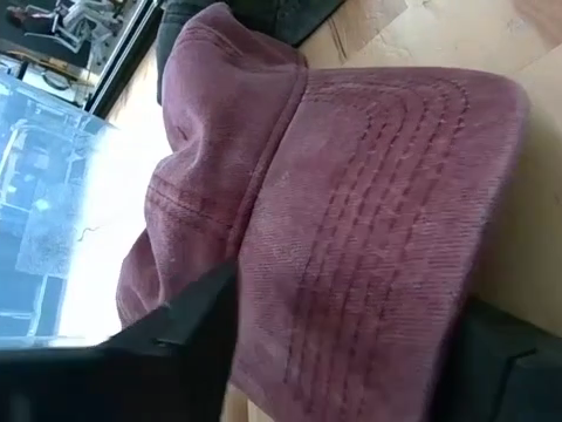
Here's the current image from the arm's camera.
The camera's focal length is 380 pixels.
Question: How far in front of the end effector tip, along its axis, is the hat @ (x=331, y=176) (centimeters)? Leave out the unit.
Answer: 0.6

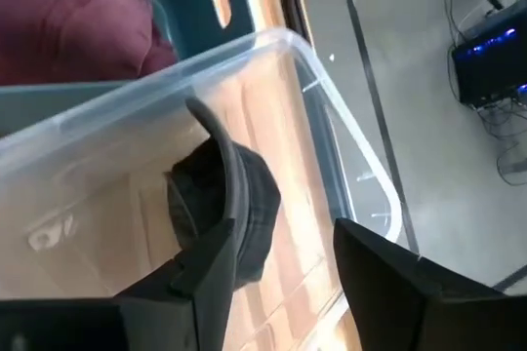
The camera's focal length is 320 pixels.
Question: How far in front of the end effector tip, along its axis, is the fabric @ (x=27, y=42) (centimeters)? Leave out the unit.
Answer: 11.3

